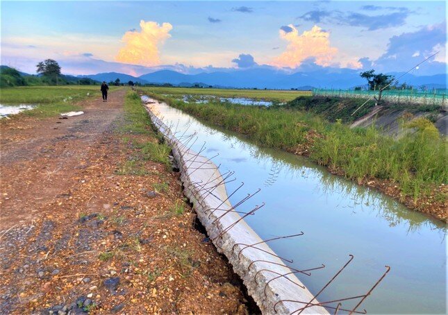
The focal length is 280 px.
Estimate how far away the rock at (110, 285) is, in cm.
252.7
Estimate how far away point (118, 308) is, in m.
2.273
